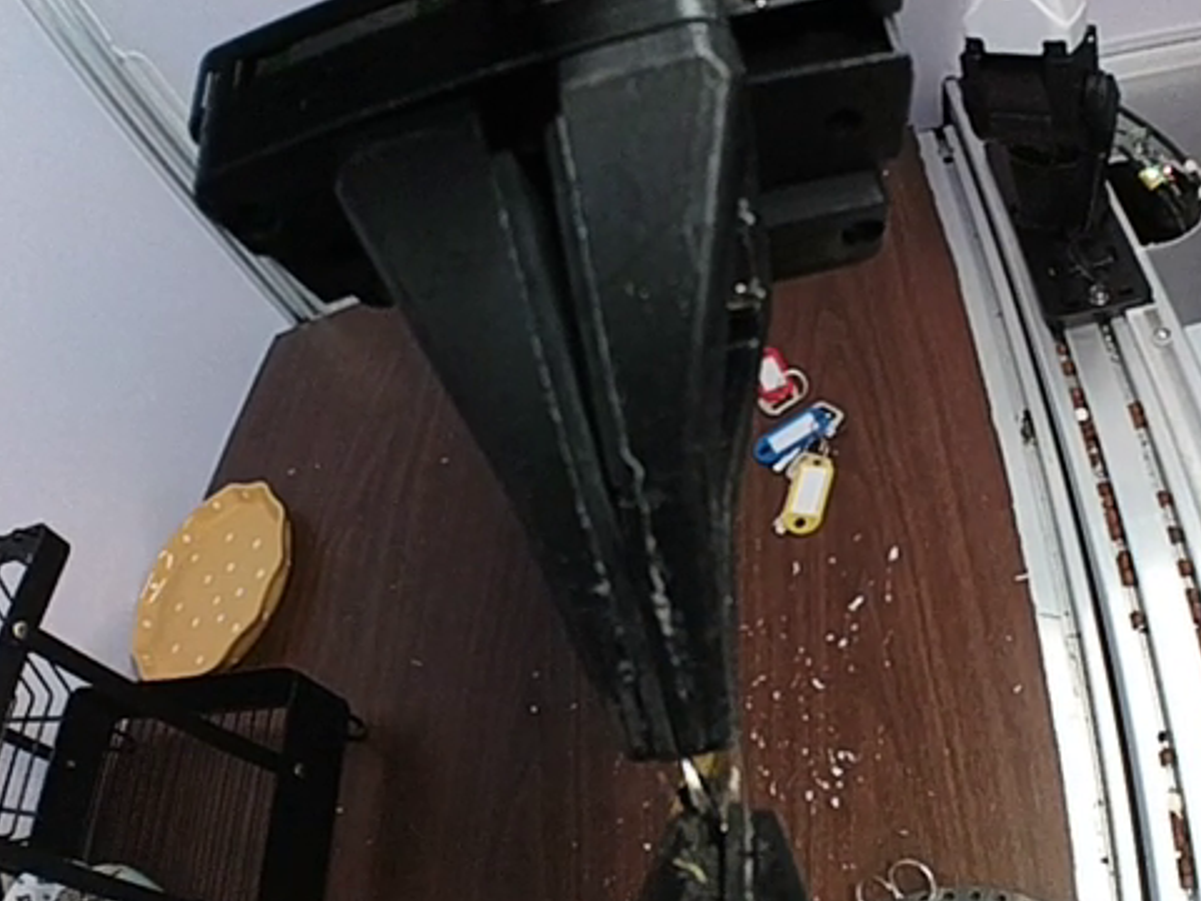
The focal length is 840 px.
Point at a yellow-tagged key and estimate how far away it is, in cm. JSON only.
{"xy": [811, 474], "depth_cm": 47.4}
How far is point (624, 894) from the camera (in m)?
0.361
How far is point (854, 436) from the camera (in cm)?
48.6
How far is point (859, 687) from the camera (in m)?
0.391
